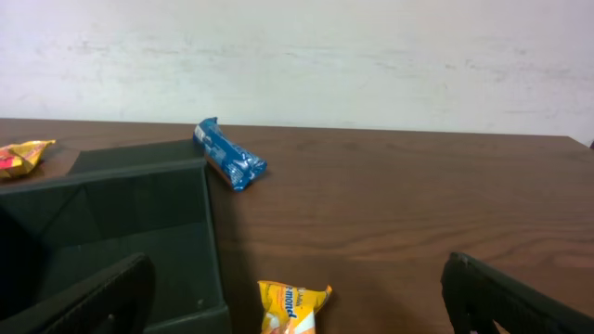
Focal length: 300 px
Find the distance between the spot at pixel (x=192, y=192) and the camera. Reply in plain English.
The depth is 33.0 cm.
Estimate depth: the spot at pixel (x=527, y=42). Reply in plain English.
I'd estimate 52.0 cm.
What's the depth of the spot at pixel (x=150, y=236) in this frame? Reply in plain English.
33.7 cm from the camera.
